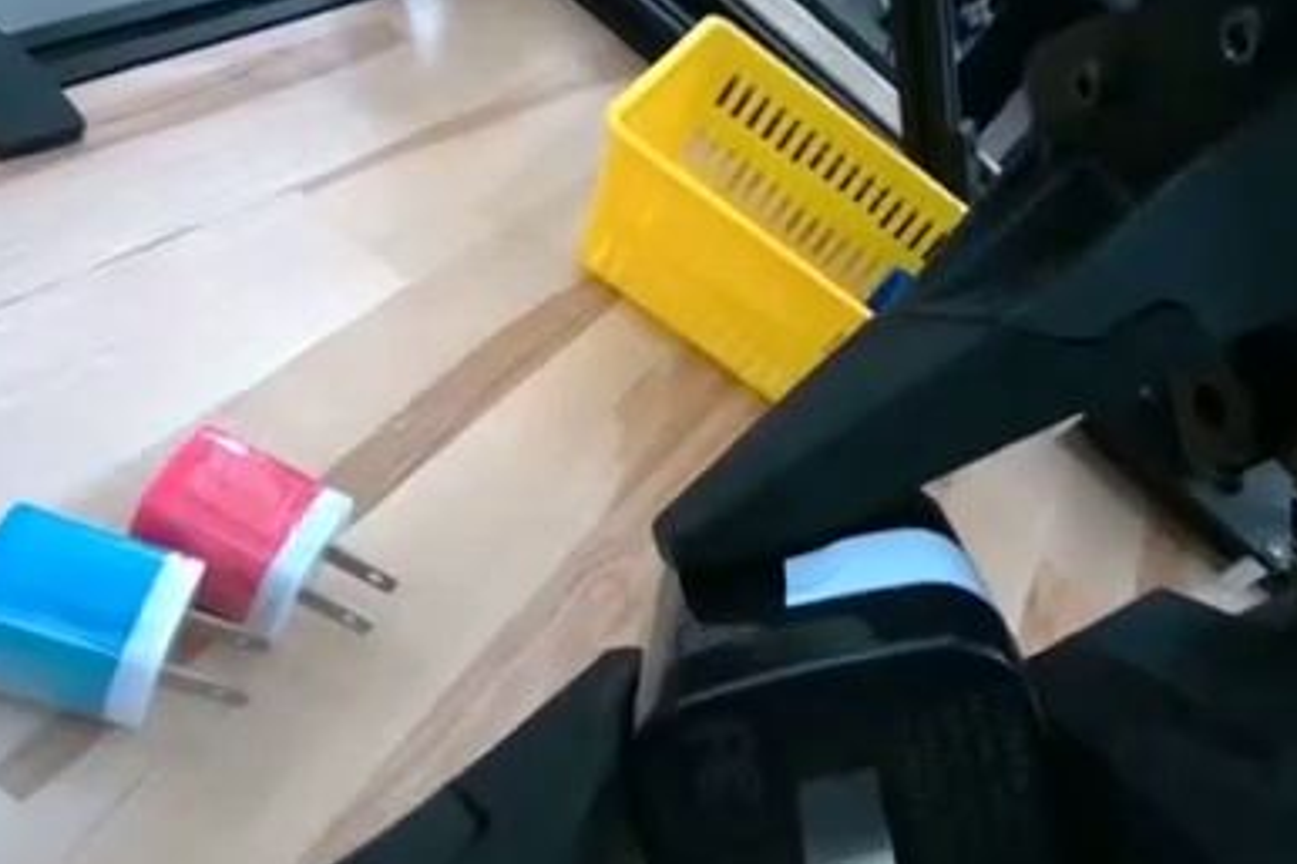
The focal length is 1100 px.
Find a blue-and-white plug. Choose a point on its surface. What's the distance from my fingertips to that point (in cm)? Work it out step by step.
Where the fingertips would meet: pixel (840, 706), depth ≈ 10.9 cm
Blue-and-white plug: pixel (72, 610), depth ≈ 19.1 cm
Ahead = object depth - fingertip depth = 19.1 - 10.9 = 8.2 cm
Right of the fingertips ≈ -12.7 cm
Down from the fingertips ≈ -0.3 cm
Straight-line distance = sqrt(ahead^2 + right^2 + down^2) = sqrt(8.2^2 + (-12.7)^2 + (-0.3)^2) = 15.1 cm
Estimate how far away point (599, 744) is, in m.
0.084
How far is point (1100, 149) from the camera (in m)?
0.125
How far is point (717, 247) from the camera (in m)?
0.337
